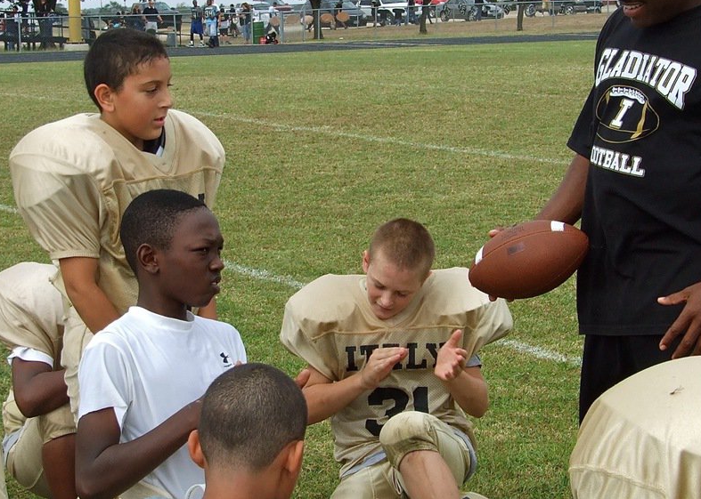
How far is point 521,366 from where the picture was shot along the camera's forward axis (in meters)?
5.35

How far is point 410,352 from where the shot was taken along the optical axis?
12.1 ft

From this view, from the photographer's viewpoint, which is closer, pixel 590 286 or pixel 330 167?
pixel 590 286

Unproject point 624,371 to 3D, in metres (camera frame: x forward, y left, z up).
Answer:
(3.37, -0.81, -0.36)

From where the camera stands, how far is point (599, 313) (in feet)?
11.0

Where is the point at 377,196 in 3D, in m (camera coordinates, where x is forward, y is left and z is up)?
(9.27, -0.22, 0.44)

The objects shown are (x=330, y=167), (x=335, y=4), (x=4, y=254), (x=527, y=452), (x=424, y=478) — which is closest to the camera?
(x=424, y=478)

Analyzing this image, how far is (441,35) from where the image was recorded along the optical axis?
41.4m

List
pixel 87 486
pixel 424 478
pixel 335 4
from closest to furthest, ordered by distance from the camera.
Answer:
1. pixel 87 486
2. pixel 424 478
3. pixel 335 4

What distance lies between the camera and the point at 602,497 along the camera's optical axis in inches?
68.3

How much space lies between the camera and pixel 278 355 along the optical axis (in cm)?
547

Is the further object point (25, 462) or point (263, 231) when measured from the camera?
point (263, 231)

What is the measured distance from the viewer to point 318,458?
4.36 metres

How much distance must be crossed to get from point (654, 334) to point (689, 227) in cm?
33

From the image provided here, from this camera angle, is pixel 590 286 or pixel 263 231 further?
pixel 263 231

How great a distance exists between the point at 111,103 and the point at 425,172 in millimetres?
6962

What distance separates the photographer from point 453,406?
3.76 meters

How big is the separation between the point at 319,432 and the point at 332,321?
1086mm

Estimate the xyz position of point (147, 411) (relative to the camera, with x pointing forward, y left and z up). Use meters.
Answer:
(2.87, 0.52, -0.41)

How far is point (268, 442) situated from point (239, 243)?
5.58 metres

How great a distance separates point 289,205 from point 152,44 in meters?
5.55

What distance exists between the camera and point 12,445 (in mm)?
3831

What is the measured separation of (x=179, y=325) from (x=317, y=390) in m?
0.71
